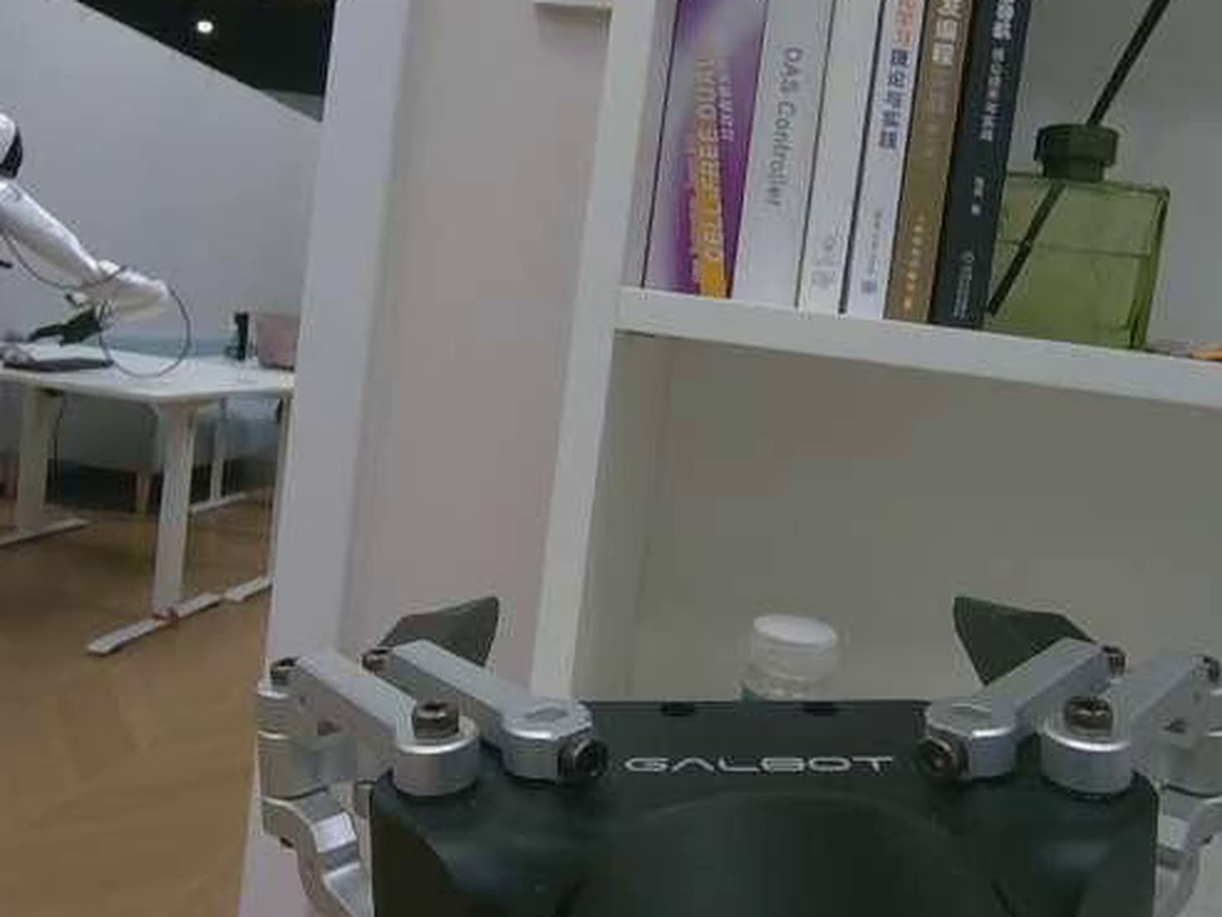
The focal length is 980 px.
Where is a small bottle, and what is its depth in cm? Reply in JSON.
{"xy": [791, 653], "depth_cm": 43.3}
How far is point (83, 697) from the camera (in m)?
2.37
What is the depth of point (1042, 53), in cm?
61.6
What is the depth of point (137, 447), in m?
3.81
